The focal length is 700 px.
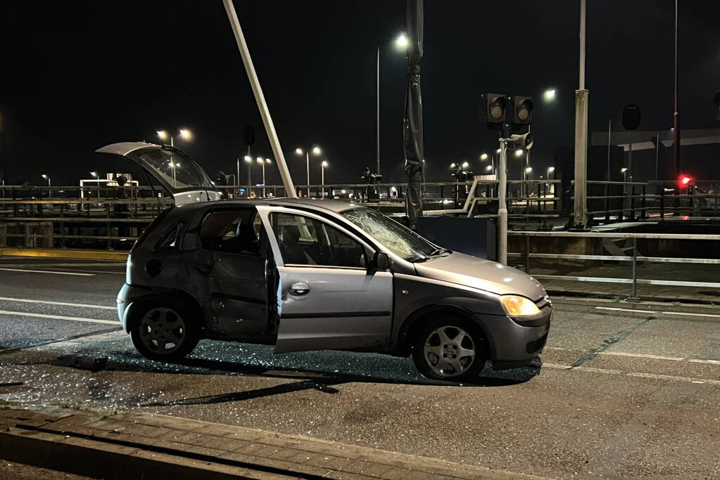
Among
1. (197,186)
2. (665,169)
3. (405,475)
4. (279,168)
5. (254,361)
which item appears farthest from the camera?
(665,169)

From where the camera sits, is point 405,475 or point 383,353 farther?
point 383,353

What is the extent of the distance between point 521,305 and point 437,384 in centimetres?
101

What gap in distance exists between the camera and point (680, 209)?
2489cm

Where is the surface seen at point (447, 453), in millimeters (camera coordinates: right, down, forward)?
(563, 1368, 4508)

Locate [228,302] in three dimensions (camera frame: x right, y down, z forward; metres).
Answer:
(-1.25, 0.60, 6.71)

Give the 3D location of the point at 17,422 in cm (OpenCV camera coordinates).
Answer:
(-232, 123, 477)

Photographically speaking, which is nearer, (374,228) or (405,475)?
(405,475)

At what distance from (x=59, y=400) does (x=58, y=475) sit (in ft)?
5.00

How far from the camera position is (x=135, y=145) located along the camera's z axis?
9594mm

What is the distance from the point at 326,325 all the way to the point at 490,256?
624 cm

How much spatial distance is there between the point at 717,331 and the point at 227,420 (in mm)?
6238

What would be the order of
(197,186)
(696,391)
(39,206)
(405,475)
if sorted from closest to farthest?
1. (405,475)
2. (696,391)
3. (197,186)
4. (39,206)

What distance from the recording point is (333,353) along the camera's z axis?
7402mm

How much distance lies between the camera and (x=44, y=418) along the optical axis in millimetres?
4820

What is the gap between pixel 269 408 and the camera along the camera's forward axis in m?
5.53

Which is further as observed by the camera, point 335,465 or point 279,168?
point 279,168

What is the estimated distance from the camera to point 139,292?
23.1ft

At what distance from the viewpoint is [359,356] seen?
7.26 m

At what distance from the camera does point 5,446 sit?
179 inches

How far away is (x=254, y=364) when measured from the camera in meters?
6.97

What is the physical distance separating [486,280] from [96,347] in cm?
432

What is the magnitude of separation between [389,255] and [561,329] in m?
3.39
